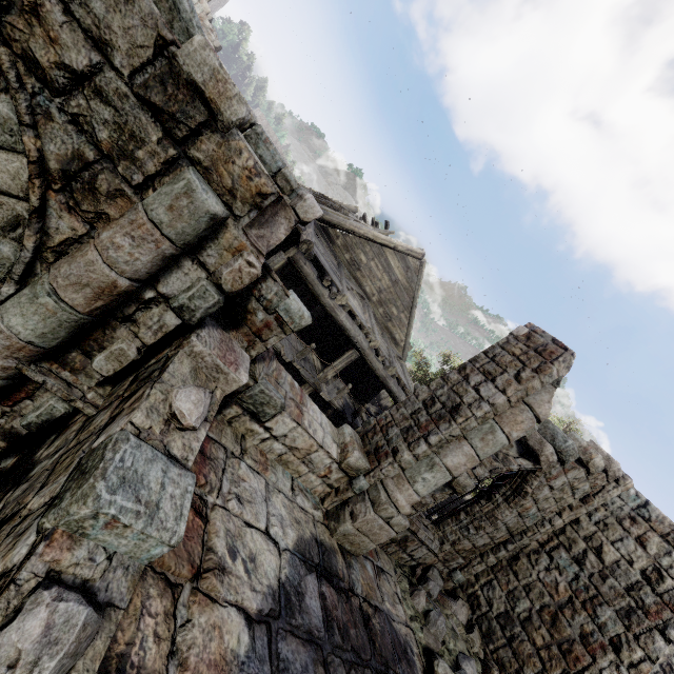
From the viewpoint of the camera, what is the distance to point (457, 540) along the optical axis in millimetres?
8602

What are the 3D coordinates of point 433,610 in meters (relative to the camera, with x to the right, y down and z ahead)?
(2.13, 6.03, 7.44)

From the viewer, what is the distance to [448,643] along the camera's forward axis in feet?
23.7

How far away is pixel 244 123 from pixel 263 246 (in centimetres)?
102

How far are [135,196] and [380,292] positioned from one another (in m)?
12.2

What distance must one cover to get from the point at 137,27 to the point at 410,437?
6.47m

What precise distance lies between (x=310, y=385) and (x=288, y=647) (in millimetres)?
8949

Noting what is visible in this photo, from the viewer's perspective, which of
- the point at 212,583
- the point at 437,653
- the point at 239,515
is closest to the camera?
the point at 212,583

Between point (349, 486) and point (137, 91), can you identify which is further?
point (349, 486)

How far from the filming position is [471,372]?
6.85m

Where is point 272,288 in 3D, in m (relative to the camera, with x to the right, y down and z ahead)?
(-0.81, -0.61, 4.23)

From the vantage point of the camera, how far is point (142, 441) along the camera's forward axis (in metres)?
2.63

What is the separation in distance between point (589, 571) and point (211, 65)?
1163 cm

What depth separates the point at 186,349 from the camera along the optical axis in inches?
134

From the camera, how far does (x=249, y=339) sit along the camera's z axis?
4480mm

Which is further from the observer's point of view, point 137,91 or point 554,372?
point 554,372

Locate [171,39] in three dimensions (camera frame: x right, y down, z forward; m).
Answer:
(-1.17, -2.10, 2.38)

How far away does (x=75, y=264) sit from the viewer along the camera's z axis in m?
2.74

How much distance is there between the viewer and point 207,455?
4445mm

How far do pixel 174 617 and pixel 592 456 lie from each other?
9.16 m

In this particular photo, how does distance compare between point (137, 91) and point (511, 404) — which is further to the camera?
point (511, 404)

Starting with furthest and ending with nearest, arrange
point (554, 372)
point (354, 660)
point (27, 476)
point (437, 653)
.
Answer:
1. point (437, 653)
2. point (554, 372)
3. point (354, 660)
4. point (27, 476)

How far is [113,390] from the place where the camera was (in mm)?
3650
